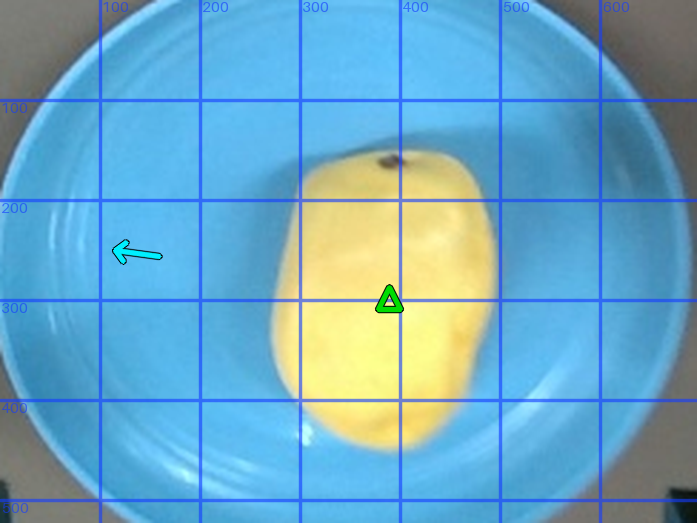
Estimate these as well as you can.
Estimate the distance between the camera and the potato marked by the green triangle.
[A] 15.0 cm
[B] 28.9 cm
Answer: [B]
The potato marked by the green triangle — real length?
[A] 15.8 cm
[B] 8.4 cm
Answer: [B]
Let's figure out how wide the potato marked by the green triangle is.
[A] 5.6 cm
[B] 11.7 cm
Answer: [A]
